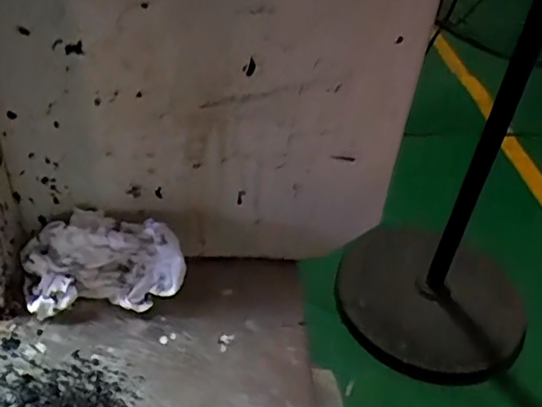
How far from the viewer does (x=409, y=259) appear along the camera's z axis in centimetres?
125.6

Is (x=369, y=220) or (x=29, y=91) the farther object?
(x=369, y=220)

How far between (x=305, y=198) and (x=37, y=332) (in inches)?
6.05

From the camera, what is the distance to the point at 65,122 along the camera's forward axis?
0.271 m

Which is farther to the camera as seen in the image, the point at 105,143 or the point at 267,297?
the point at 267,297

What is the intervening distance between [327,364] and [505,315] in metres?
0.422

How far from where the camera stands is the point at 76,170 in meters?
0.290

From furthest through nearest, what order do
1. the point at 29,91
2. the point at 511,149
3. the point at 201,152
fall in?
the point at 511,149 > the point at 201,152 > the point at 29,91

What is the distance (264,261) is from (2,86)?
16.6 cm

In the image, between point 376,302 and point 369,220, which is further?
point 376,302

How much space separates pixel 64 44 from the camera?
24.7 cm

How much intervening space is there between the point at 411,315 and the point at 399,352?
9.4cm

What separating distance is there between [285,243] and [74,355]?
4.99 inches

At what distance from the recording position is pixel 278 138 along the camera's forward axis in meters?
0.283

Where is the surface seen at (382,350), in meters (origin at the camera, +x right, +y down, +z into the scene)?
(0.231, 0.303, 1.199)

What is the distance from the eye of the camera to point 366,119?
28.2cm

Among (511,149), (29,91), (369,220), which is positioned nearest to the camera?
(29,91)

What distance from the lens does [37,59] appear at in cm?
25.0

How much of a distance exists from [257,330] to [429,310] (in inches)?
40.67

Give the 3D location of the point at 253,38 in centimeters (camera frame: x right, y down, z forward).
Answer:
(-0.8, -7.1, 24.9)

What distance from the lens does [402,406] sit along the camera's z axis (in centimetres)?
115.2

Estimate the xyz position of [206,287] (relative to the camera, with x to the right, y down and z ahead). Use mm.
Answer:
(-36, 47, 325)

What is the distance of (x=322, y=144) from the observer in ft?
0.949
